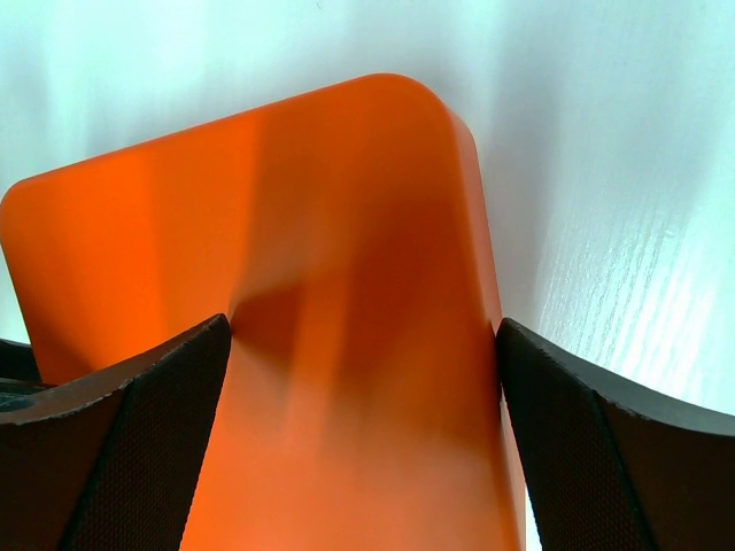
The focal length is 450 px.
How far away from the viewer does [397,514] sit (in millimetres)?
142

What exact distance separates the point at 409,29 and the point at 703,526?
177 mm

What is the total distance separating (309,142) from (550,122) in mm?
95

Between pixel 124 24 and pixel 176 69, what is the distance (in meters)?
0.035

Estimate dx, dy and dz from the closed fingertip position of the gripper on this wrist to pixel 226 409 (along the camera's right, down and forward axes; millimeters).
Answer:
(-47, 29, 7)

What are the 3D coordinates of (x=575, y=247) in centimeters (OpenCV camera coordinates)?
(8.0, -1.1, 17.4)

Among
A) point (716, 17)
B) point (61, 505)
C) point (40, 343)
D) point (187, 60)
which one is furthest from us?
point (187, 60)

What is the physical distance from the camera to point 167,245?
0.151 meters

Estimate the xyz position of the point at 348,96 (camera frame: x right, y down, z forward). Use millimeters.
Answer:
(-6, -49, 124)

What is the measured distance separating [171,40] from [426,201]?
16.4cm

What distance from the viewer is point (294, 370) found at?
0.144 metres

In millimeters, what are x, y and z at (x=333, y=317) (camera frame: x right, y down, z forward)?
(-11, 13, 137)

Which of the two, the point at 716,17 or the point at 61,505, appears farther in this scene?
the point at 716,17

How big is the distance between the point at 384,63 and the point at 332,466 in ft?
0.503

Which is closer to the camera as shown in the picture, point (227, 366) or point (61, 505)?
point (61, 505)

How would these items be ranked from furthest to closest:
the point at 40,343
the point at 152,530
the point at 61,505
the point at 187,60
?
the point at 187,60 → the point at 40,343 → the point at 152,530 → the point at 61,505

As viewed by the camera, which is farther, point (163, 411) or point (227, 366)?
point (227, 366)

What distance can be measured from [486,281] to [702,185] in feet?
0.298

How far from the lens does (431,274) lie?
126mm

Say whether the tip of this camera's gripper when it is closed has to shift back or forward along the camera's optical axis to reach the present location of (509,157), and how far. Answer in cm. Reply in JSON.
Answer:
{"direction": "forward", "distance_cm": 2.5}

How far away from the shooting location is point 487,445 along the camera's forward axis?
0.420ft

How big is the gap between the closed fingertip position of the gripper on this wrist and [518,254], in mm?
75

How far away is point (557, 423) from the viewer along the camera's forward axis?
0.333ft

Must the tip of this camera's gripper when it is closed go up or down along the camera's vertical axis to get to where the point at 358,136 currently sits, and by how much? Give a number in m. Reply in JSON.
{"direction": "up", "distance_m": 0.057}

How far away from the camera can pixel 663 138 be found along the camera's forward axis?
0.158 meters

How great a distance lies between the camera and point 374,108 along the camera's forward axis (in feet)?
0.401

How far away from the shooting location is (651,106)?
0.157 m
